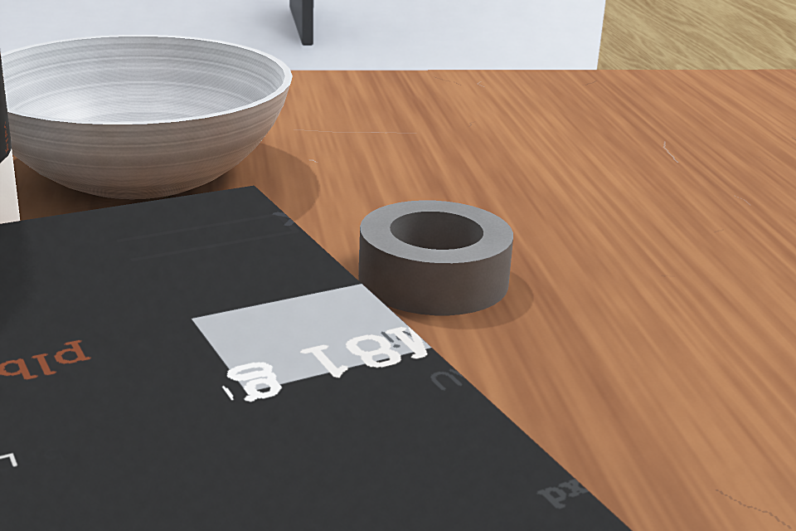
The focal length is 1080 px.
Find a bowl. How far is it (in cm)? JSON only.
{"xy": [139, 94], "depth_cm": 48.8}
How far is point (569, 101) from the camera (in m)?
0.574
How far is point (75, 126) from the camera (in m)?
0.378
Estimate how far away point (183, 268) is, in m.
0.302
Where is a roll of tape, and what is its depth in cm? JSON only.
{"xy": [431, 270], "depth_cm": 34.5}
